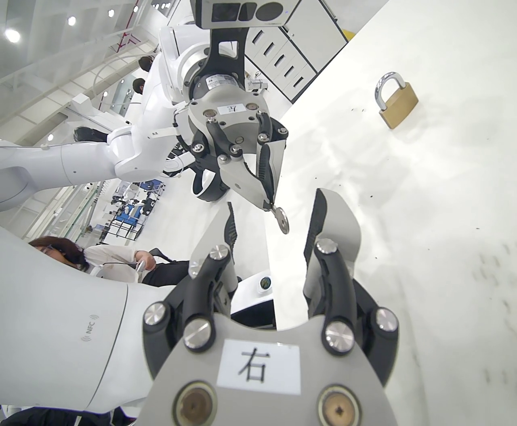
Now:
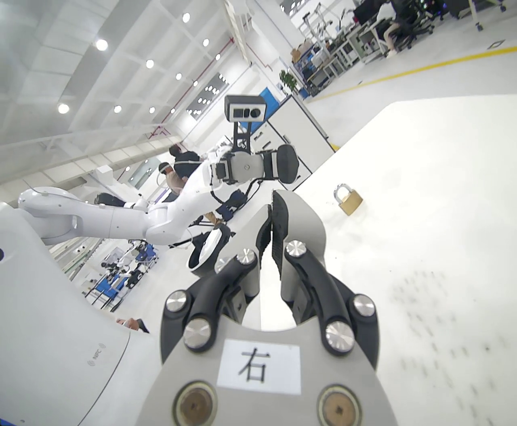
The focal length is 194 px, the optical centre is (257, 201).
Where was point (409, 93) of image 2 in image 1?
out of view
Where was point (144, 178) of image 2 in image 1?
[127, 102]
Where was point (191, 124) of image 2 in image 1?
[161, 23]
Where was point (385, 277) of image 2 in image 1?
[464, 238]
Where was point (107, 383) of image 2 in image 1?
[112, 350]
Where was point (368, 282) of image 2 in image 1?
[430, 242]
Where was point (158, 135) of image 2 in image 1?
[126, 46]
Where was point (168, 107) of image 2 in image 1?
[130, 5]
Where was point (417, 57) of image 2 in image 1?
out of view
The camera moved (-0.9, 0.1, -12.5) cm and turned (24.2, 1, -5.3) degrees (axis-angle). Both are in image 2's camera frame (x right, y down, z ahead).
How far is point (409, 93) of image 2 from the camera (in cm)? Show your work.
Match in image 1: out of view, so can't triangulate
Depth ≈ 196.3 cm
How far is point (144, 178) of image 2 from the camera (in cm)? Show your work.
Match in image 1: (127, 102)
Lens distortion: too large to triangulate
Depth ≈ 566.0 cm
